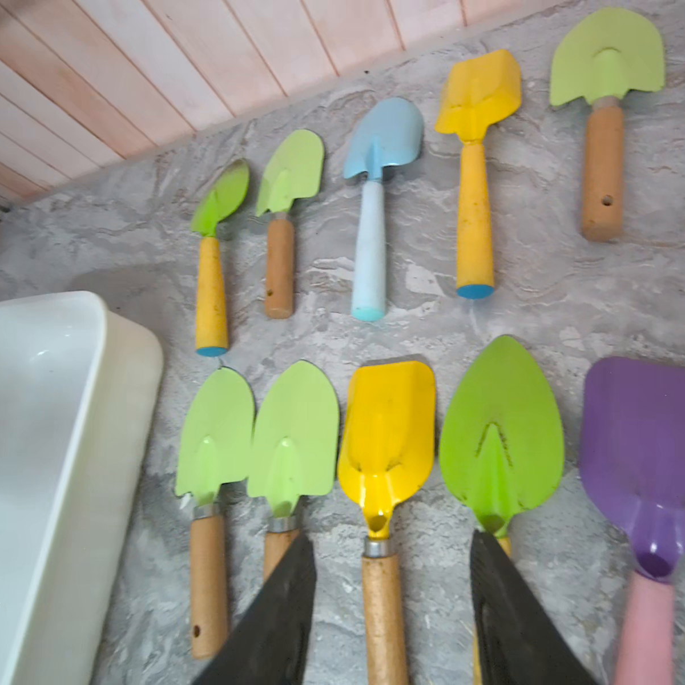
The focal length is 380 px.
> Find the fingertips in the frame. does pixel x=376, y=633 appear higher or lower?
Pixel x=376, y=633 is lower in the frame.
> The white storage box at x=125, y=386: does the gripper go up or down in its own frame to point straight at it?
You'd move down.
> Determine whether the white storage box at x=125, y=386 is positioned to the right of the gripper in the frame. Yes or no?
no
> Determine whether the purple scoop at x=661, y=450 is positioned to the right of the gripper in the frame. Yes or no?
yes
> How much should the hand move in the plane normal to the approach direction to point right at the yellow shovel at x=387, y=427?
The gripper should go 0.3 in to the left and 2.8 in down.
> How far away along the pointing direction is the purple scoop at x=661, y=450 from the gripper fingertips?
Approx. 3.5 in.
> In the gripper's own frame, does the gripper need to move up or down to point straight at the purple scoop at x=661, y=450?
In the tool frame, the vertical direction toward the purple scoop at x=661, y=450 is down.
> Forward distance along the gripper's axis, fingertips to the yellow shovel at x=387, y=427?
Approximately 5.4 in.
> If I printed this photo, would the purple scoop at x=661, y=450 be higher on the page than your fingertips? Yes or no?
Yes.
